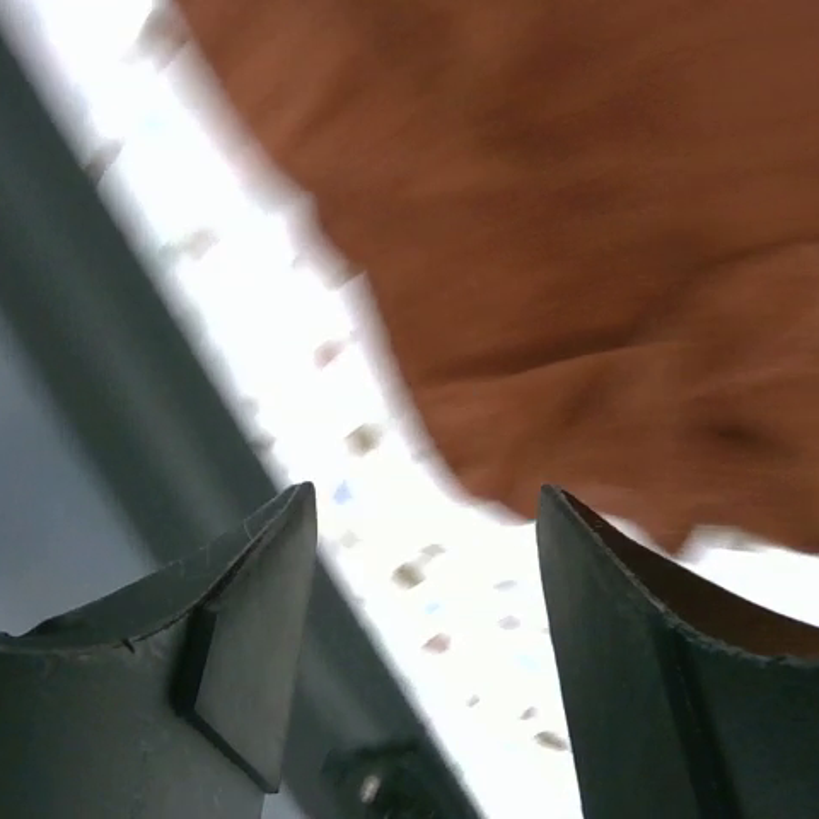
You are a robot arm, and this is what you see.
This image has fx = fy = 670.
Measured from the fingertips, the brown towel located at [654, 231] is 0.13 m away.
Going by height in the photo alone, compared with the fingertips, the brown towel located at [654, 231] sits higher.
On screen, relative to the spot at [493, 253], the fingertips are lower.
